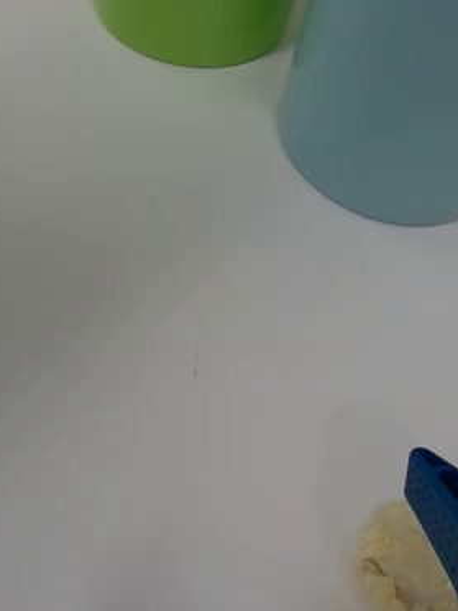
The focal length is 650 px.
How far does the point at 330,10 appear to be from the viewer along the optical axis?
0.33m

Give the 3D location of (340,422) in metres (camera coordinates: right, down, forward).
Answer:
(0.055, 0.059, 0.331)

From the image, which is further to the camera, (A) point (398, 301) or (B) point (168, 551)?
(A) point (398, 301)

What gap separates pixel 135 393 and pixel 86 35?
0.889 feet

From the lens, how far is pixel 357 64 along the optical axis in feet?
1.08

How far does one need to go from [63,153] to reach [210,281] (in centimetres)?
12.4

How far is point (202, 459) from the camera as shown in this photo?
30.8 cm

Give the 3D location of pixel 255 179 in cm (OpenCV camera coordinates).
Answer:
(1.6, -7.8, 40.2)

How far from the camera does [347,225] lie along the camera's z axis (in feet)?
1.30

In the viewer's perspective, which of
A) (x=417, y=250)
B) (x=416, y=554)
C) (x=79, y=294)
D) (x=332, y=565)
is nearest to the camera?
(x=416, y=554)

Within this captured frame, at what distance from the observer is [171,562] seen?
0.28 m

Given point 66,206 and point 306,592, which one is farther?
point 66,206

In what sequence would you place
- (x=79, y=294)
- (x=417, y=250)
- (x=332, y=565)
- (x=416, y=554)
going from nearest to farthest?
(x=416, y=554), (x=332, y=565), (x=79, y=294), (x=417, y=250)

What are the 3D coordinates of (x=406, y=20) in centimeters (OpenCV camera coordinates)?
(8.0, -13.0, 29.9)

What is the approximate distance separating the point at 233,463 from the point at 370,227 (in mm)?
173

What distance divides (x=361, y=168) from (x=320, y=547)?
20.5cm

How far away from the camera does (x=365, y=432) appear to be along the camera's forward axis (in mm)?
331

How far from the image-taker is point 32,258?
345 millimetres

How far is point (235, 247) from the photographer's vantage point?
374 millimetres

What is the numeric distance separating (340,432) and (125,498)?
0.11 m

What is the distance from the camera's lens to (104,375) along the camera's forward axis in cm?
31.9

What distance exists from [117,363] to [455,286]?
203 millimetres

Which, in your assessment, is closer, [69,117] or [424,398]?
[424,398]
